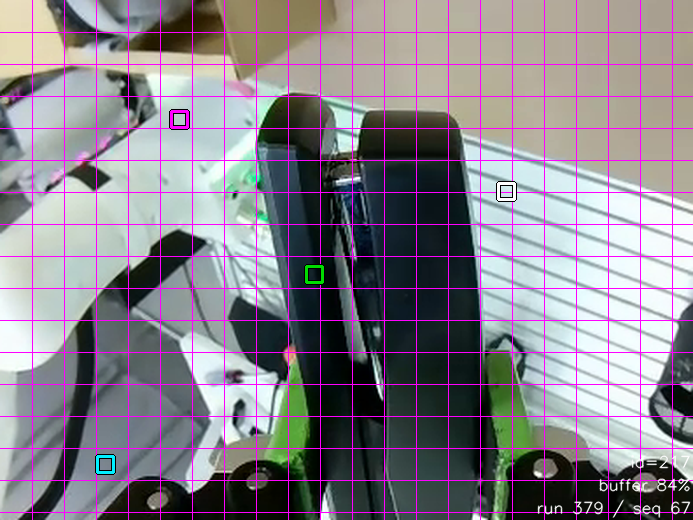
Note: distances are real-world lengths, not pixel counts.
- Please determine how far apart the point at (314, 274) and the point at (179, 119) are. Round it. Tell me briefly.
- Best guess: 59 cm.
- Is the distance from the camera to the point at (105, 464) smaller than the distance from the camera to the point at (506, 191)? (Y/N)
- N
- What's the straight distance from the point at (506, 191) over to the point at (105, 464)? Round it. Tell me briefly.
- Just about 323 cm.
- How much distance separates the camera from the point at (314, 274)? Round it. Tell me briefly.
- 11 cm from the camera.
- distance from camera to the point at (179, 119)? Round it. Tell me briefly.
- Roughly 66 cm from the viewpoint.
